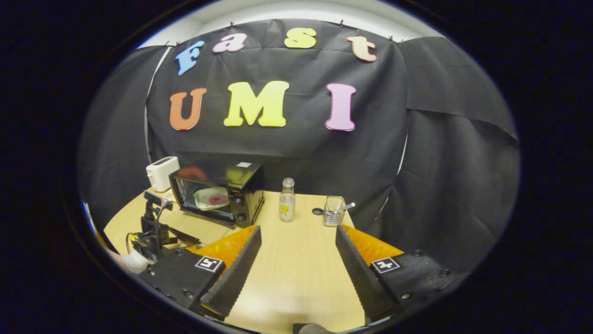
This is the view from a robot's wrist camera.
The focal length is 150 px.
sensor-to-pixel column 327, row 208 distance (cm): 52.7
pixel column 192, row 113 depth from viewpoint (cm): 71.4
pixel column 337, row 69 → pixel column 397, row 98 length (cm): 42.3
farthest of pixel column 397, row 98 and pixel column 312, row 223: pixel column 397, row 98
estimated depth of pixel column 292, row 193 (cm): 51.1
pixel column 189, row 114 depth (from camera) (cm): 71.6
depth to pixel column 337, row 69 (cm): 64.0
